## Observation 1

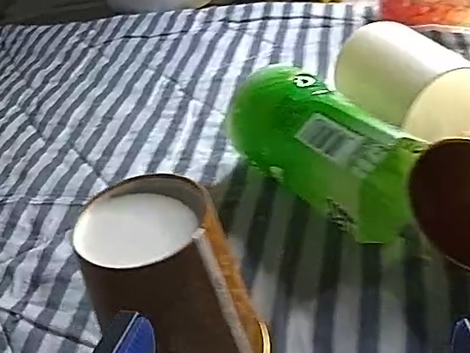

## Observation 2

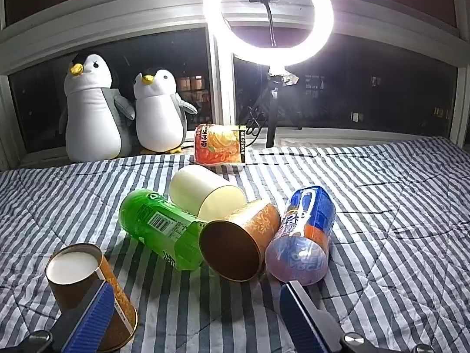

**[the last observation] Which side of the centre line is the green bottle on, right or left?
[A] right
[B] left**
[B]

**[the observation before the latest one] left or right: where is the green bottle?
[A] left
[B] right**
[B]

